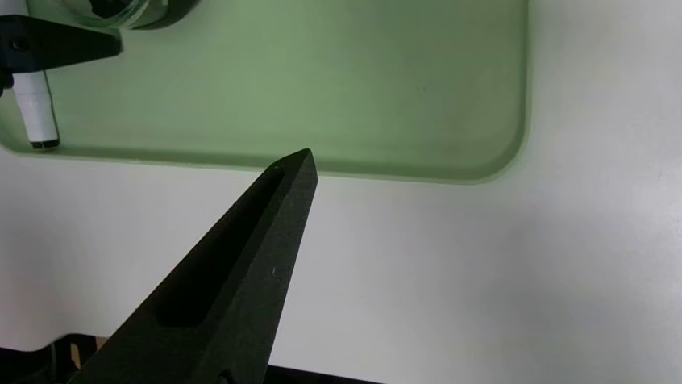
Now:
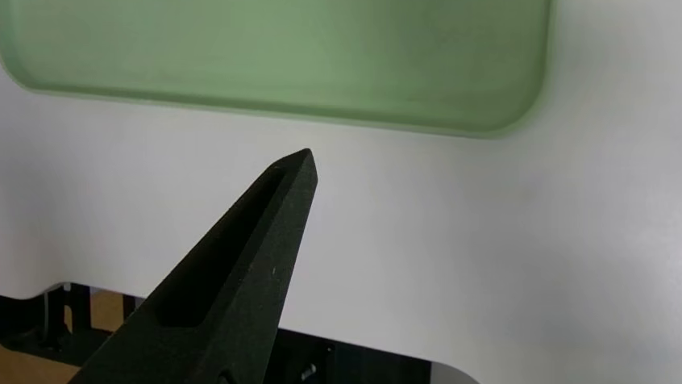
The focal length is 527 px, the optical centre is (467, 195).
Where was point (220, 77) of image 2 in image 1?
[207, 134]
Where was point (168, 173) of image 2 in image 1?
[165, 228]
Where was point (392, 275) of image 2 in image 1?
[393, 315]
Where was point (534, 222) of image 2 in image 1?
[526, 260]
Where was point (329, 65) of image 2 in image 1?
[314, 119]
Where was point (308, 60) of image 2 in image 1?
[293, 114]
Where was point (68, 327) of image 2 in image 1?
[76, 364]
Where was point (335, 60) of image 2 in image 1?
[320, 113]
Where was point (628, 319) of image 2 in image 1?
[621, 346]
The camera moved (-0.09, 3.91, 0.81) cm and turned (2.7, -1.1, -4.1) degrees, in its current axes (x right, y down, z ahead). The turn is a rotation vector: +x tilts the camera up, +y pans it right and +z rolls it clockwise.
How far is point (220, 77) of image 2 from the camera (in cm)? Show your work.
Same point in image 1: (207, 134)
Lens distortion: small
With the camera's turn undone = (207, 134) rotated by (-2.7, 1.1, 4.1) degrees = (225, 142)
Shift in y = 142 - 77 = 65 px
Pixels from centre = 142 - 195 = -53 px
Depth = (focal length * move down - pixels from centre * move ahead) / shift = (527 * 3.91 - (-53) * 0.81) / 65 = (2060.57 - (-42.93)) / 65 = 2103.5 / 65 = 32.4 cm
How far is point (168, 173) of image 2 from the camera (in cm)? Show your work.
Same point in image 1: (165, 228)
Lens distortion: small
With the camera's turn undone = (165, 228) rotated by (-2.7, 1.1, 4.1) degrees = (175, 231)
Shift in y = 231 - 173 = 58 px
Pixels from centre = 231 - 195 = 36 px
Depth = (focal length * move down - pixels from centre * move ahead) / shift = (527 * 3.91 - 36 * 0.81) / 58 = (2060.57 - 29.16) / 58 = 2031.41 / 58 = 35.0 cm
